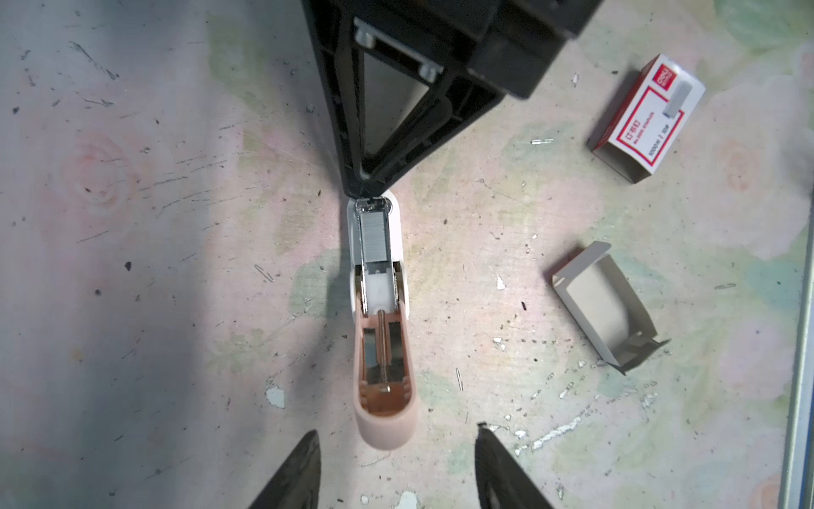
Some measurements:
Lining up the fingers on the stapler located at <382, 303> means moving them 0.5 cm to the left and 1.7 cm up.
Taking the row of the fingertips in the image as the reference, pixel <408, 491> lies below it.
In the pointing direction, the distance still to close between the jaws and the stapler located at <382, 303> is 5.4 cm.
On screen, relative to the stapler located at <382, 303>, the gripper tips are lower.
